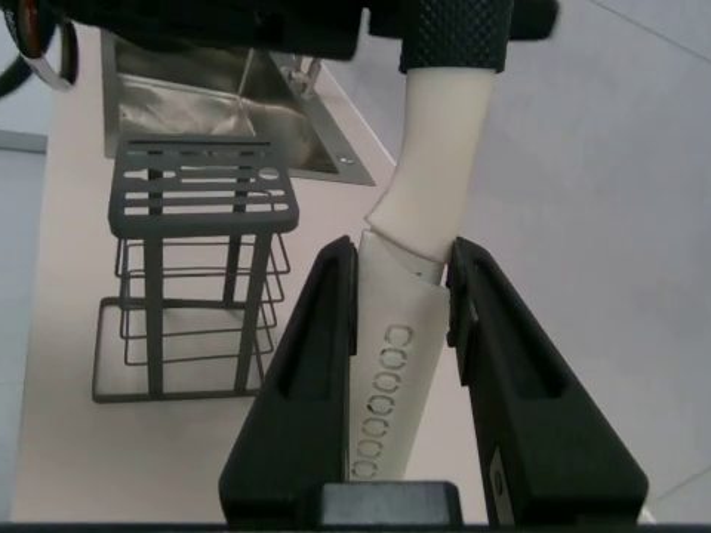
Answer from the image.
**Question:** Which is closer to the camera if you compare the spot at pixel <547, 141> and the spot at pixel <156, 187>?
**Answer:** spot at pixel <156, 187>

**Question:** Could you check which is nearer to the camera, the spot at pixel <399, 319> or the spot at pixel <128, 323>?
**Answer:** spot at pixel <399, 319>

**Question:** camera to the spot at pixel <659, 286> distance pls
Measure in m.
**Answer:** 0.529

**Question:** Are the camera and the spot at pixel <653, 215> separated by more than 1 metre? (Y/N)
**Answer:** N

